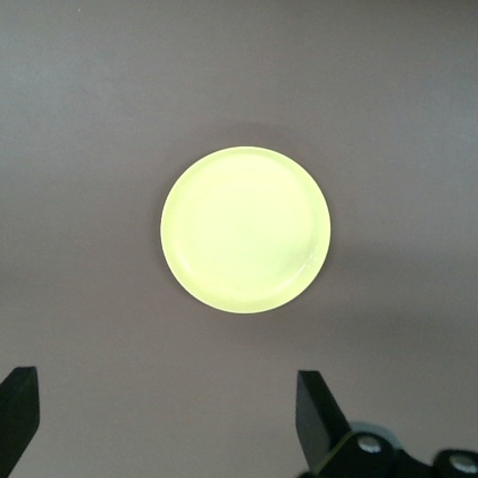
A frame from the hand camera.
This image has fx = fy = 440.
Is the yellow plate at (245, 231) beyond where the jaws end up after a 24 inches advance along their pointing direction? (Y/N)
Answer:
N
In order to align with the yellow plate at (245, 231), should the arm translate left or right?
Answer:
right
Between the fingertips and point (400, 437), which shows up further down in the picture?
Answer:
point (400, 437)
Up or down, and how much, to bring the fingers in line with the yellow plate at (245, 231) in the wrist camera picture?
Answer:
0.3 inches up
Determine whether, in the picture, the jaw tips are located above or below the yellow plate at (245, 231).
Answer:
below
